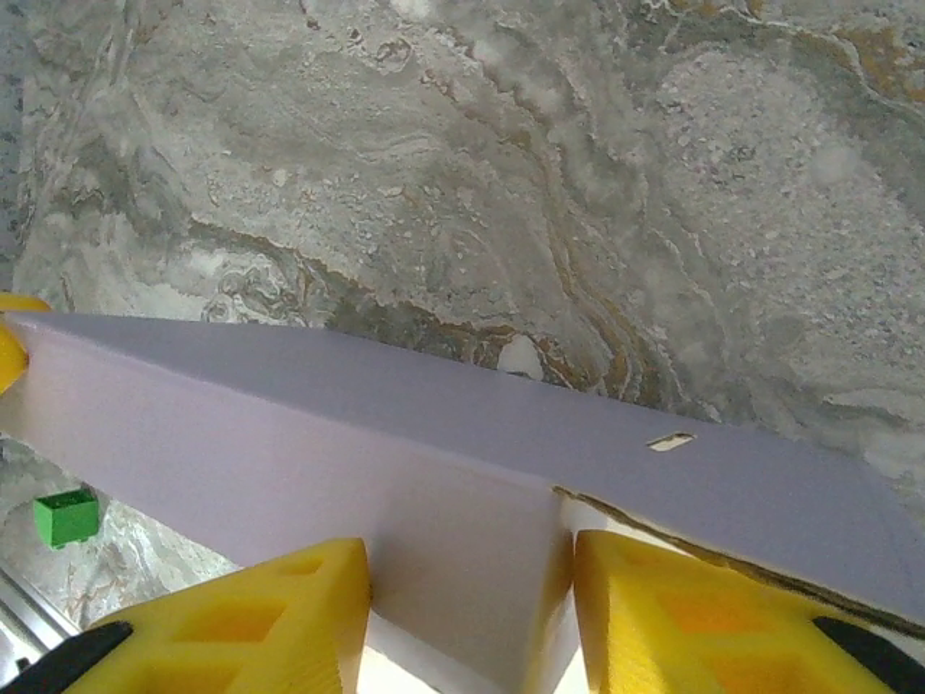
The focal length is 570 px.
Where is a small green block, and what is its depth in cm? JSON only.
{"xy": [65, 516], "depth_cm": 41.6}
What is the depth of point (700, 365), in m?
0.198
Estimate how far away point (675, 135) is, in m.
0.202
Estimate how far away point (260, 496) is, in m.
0.114
